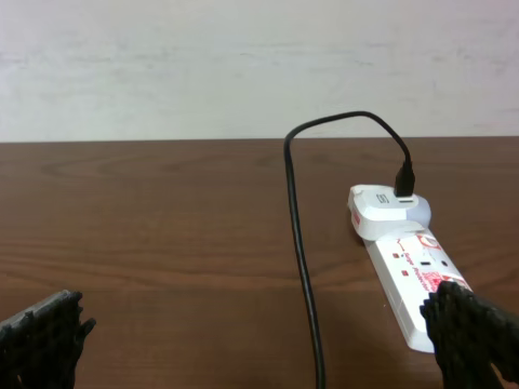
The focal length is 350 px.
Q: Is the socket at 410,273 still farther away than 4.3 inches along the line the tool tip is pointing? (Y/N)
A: Y
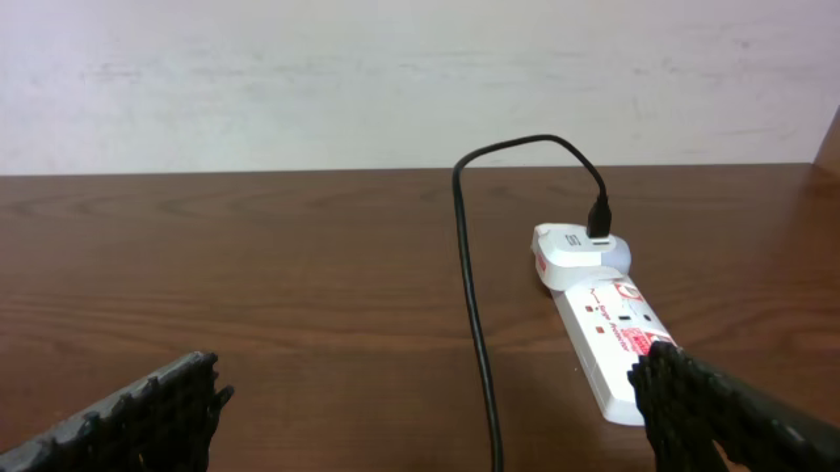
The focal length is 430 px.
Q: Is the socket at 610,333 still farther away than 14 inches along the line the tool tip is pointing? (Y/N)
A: N
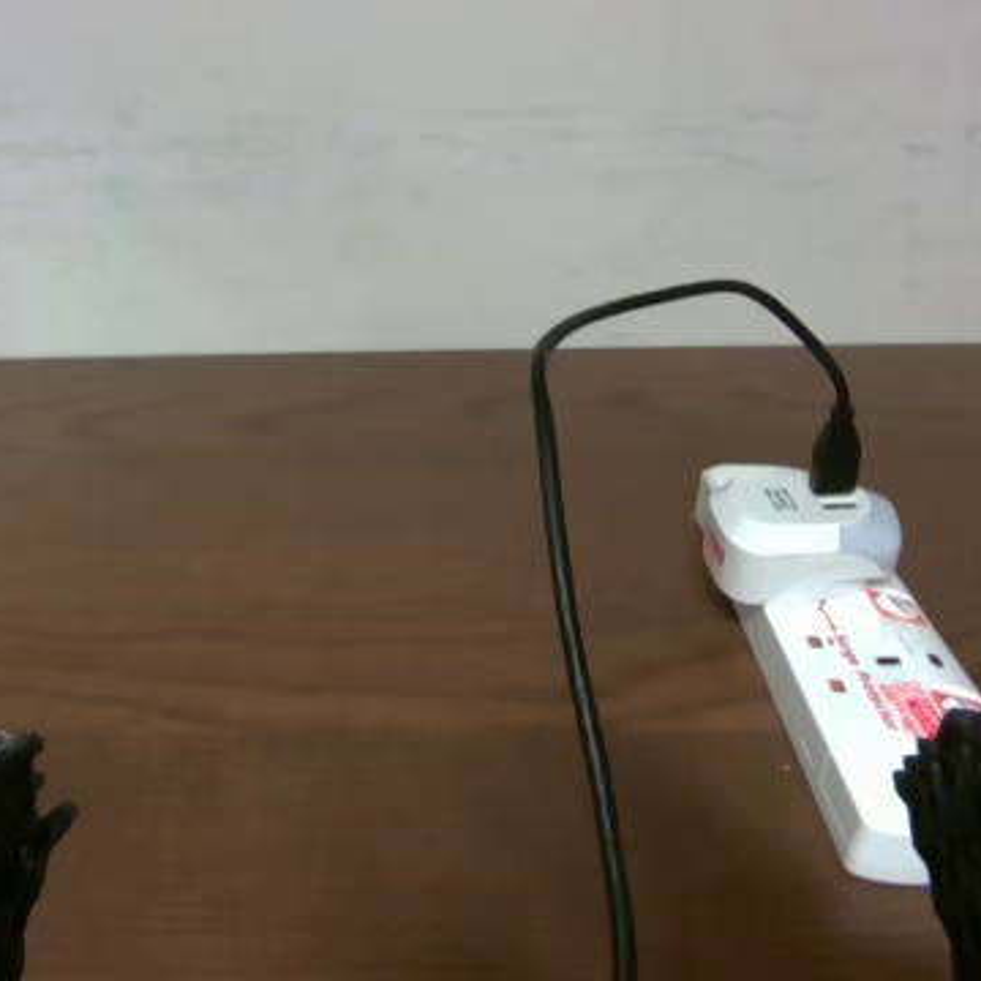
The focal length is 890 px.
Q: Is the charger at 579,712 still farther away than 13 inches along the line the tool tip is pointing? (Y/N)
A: N
